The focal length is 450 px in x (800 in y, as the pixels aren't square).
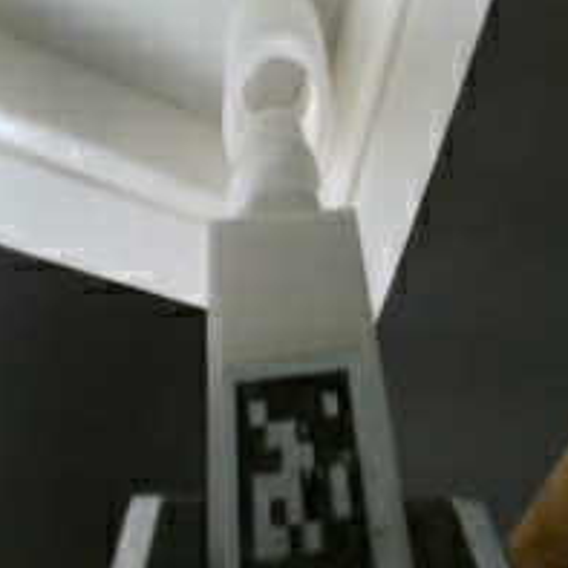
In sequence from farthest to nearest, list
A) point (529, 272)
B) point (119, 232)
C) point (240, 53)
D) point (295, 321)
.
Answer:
point (529, 272), point (119, 232), point (240, 53), point (295, 321)

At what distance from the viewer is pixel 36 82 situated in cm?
13.6

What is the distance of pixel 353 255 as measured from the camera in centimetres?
8.4

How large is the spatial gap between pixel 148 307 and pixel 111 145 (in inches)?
2.63

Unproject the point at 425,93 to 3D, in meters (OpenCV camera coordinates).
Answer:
(0.040, -0.031, 0.132)

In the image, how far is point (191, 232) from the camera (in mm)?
146

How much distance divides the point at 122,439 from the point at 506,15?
191mm

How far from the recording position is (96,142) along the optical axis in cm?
13.1

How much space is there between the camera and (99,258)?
0.479 ft

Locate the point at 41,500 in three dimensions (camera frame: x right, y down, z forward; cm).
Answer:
(-12.7, 6.4, 23.6)

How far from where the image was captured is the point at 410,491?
0.25m

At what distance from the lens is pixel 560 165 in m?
0.18

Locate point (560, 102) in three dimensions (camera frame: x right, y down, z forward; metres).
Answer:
(0.101, -0.037, 0.169)

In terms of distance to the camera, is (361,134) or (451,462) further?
(451,462)

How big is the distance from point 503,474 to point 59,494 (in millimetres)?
236

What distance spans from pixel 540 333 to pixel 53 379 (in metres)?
0.22

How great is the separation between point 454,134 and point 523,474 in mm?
137

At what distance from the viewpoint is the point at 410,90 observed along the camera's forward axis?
5.20 inches

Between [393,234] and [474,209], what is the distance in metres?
0.05

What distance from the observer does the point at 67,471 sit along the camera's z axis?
0.23 meters

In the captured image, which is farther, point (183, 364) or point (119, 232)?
point (183, 364)

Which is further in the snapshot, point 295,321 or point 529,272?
point 529,272

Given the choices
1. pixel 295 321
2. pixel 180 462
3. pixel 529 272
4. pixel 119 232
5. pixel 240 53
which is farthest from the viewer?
pixel 180 462
